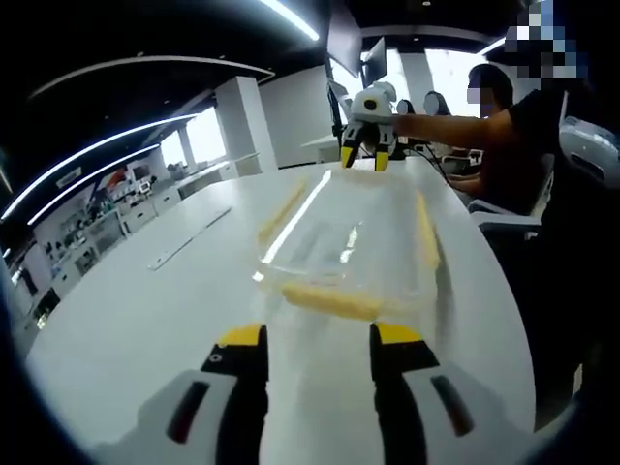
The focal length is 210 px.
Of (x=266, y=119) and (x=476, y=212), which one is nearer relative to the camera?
(x=476, y=212)

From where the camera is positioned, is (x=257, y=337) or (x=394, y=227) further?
(x=394, y=227)

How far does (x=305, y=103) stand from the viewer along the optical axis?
14.181 ft

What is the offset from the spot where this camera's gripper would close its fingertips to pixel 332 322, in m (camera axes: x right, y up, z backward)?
(0.019, -0.032, -0.050)

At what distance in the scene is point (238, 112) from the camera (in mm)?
3745

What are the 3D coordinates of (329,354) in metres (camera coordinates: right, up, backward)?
(0.012, -0.099, -0.145)

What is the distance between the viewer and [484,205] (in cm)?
57.7

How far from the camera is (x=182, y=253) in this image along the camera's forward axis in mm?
370

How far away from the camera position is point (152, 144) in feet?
15.963

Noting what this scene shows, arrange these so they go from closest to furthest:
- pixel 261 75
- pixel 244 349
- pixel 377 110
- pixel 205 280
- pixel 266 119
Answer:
pixel 244 349
pixel 205 280
pixel 377 110
pixel 261 75
pixel 266 119

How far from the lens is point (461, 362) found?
10.0cm

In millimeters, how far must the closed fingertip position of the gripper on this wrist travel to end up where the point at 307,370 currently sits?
60

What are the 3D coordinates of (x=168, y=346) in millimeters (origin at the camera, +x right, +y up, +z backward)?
(-170, -133, -163)

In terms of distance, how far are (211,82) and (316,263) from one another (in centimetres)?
510.6

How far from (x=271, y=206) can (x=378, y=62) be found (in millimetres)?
1541

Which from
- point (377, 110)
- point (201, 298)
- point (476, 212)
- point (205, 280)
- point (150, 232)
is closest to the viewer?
point (201, 298)

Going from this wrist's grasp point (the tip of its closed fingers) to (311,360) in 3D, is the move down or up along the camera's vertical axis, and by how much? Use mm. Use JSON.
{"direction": "down", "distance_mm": 54}

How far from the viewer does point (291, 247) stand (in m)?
0.300

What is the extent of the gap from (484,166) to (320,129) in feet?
14.907

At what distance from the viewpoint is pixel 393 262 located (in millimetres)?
226

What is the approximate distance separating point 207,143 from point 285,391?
6.258 meters

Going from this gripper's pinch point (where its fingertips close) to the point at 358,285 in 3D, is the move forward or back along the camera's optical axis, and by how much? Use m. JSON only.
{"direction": "forward", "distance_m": 0.083}

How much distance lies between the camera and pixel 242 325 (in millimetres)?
187

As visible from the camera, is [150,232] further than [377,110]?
Yes

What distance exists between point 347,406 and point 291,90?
5601 millimetres

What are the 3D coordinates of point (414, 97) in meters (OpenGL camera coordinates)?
(2.343, 3.162, -3.621)

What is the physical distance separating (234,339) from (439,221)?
31.0cm
